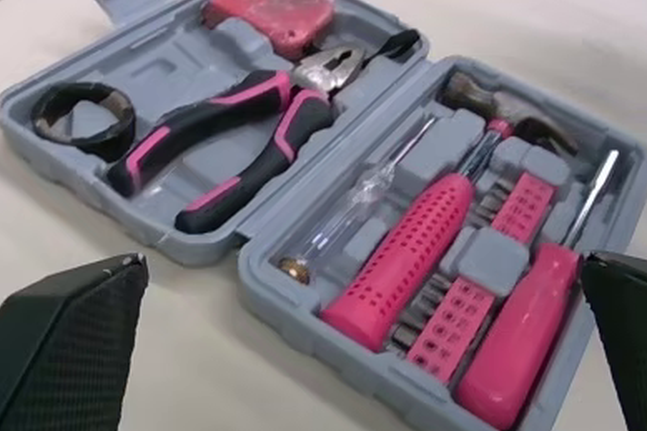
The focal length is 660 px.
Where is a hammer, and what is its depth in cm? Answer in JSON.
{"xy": [461, 92], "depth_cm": 33.5}
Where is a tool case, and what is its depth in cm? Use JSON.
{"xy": [167, 59], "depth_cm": 31.5}
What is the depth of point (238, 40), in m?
0.329
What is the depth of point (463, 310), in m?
0.235
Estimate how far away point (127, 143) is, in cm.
27.3
